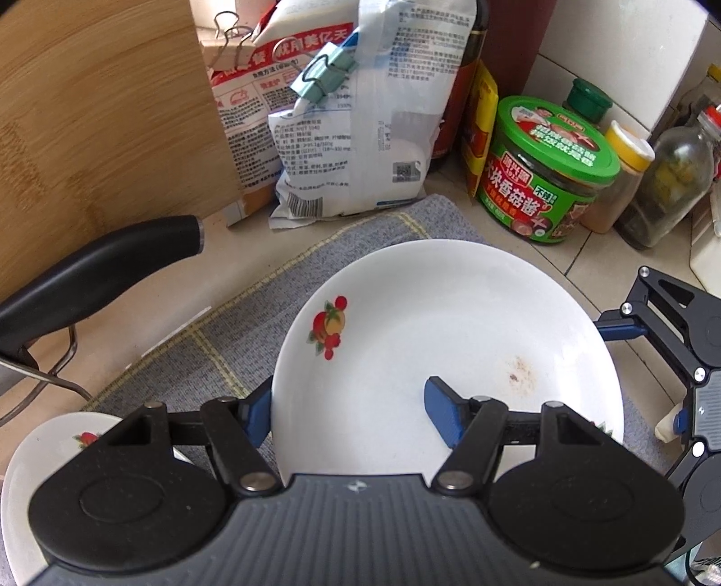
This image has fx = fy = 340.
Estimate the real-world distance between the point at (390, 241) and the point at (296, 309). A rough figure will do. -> About 7 centimetres apart.
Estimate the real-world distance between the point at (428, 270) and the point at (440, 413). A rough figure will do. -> About 8 centimetres apart.
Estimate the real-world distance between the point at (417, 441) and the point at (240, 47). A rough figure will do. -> About 23 centimetres apart.
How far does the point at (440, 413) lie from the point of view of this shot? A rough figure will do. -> About 12 centimetres.
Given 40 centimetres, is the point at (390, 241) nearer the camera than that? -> Yes.
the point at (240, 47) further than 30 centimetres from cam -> No.
